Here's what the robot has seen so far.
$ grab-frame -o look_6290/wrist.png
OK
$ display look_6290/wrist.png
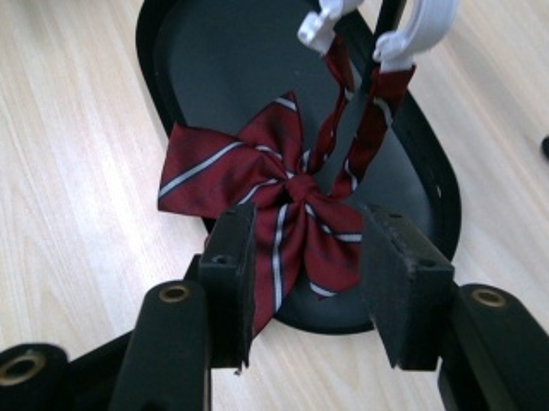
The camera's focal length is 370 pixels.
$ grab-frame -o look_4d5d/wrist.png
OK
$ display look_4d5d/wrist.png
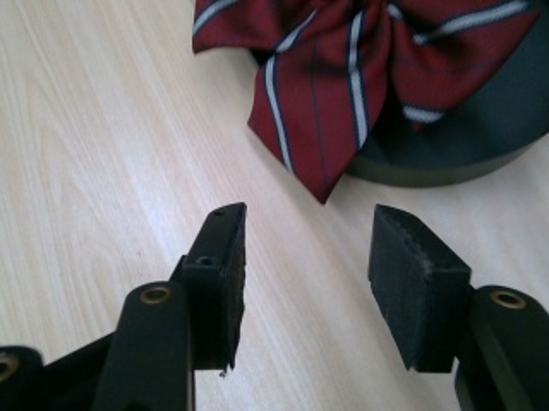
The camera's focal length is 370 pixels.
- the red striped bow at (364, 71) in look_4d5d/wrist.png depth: 16.1 cm
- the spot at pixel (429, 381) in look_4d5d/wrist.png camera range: 16.1 cm
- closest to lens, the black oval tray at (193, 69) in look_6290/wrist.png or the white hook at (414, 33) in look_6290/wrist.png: The white hook
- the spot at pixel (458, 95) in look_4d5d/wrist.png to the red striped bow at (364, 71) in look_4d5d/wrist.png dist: 4.0 cm
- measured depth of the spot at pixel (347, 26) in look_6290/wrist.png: 28.2 cm
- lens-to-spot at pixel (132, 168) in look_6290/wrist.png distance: 27.9 cm
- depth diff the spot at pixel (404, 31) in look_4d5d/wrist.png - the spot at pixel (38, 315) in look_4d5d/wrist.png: -3.9 cm
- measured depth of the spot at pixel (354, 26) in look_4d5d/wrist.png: 17.1 cm
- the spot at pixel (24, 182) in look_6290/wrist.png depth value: 28.3 cm
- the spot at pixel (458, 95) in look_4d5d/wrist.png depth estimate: 15.1 cm
